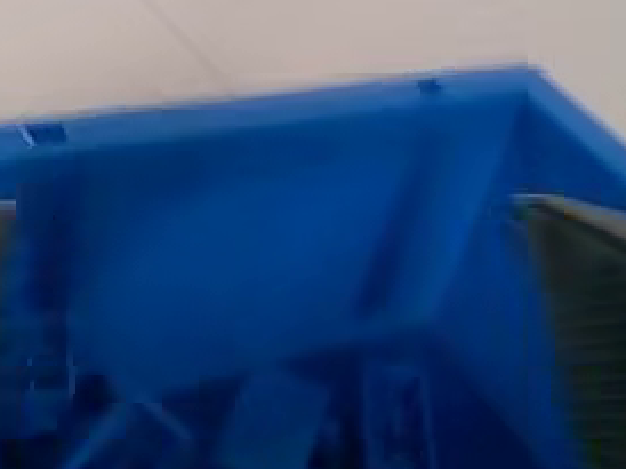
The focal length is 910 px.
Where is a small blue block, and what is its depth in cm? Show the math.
Location: (273, 424)
Edges: (231, 413), (316, 446)
Size in pixels = √((316 − 231)² + (446 − 413)²) = 91 px
Actual size ≈ 2.0 cm
Depth = focal length × actual size / size in pixels = 910 × 2.0 / 91 = 20.0 cm
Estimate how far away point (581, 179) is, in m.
0.203
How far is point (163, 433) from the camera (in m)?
0.192
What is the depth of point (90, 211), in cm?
17.6
